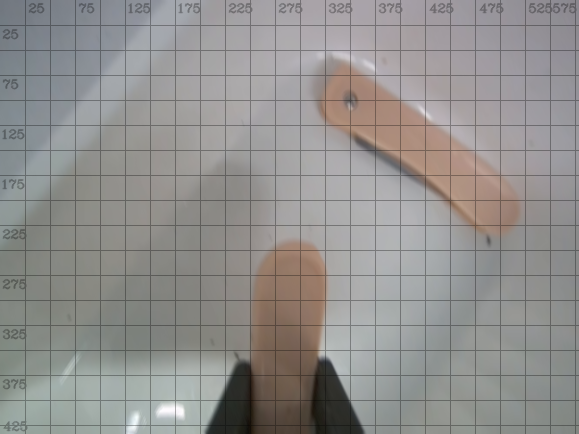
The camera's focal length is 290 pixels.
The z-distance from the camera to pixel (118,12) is 100 mm.
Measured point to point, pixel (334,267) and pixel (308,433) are 55 mm apart.
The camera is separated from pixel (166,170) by 104 mm.
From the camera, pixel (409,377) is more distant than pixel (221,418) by 63 mm.
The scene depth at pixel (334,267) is 122 mm.
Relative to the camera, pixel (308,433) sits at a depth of 84 mm.
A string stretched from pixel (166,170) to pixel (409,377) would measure 129 mm.
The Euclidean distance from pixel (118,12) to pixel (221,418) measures 128 mm.
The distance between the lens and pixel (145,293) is 105 mm.
